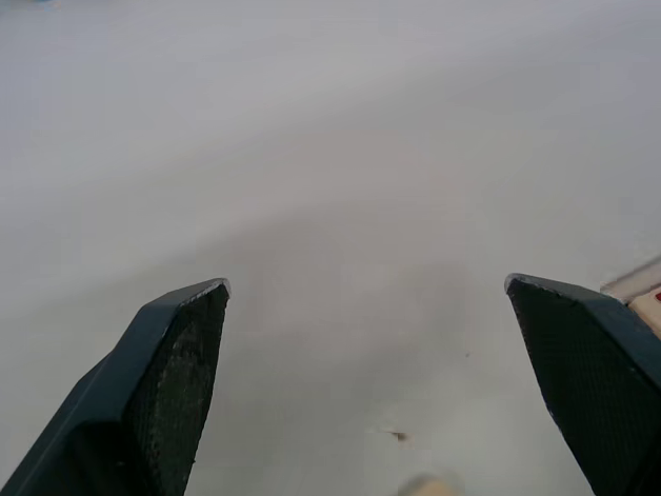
Prompt: From the camera's viewpoint, is the spot at <172, 398> closer in than the spot at <641, 283>?
Response: Yes.

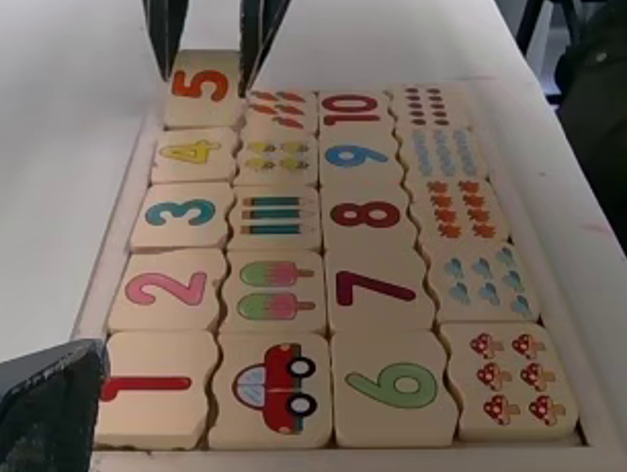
Prompt: From the camera's viewpoint, is the spot at <554, 239> closer in than the spot at <382, 37>?
Response: Yes.

